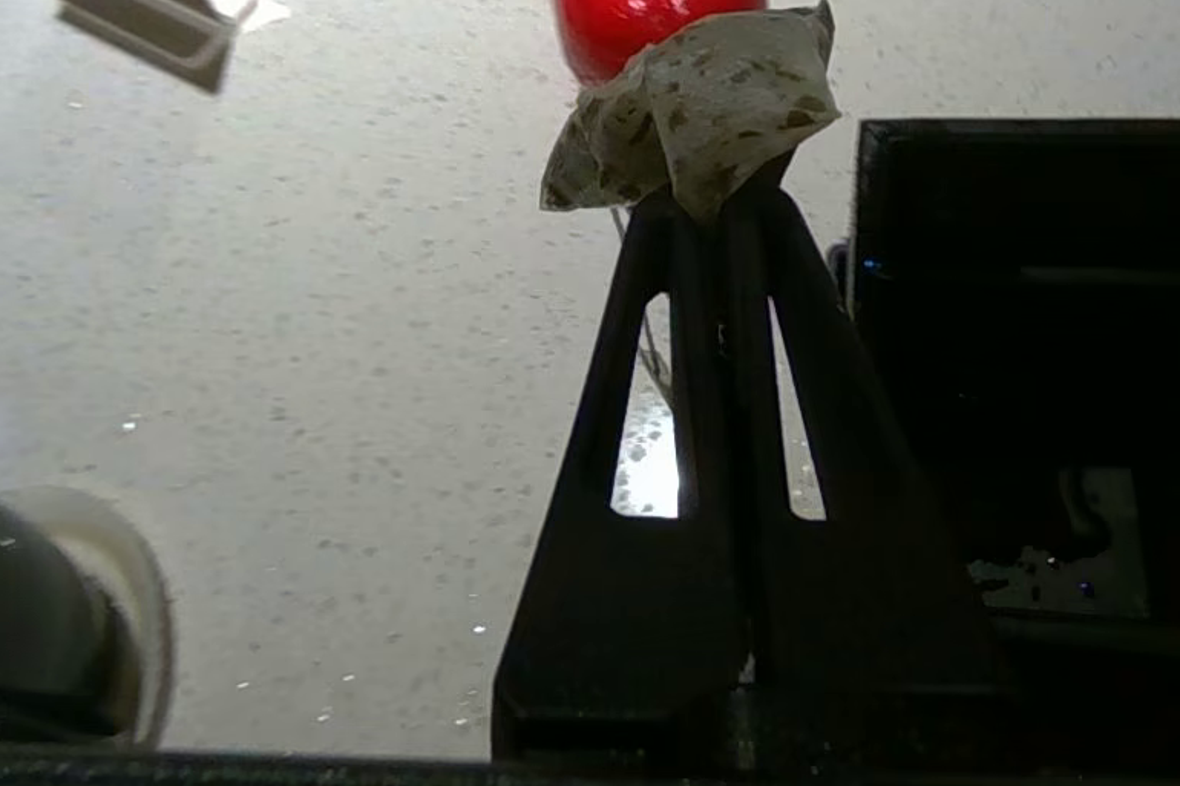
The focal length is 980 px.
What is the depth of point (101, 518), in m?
0.32
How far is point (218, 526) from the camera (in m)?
0.32
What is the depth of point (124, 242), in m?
0.38
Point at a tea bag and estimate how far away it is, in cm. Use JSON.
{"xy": [713, 103], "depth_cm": 10.5}
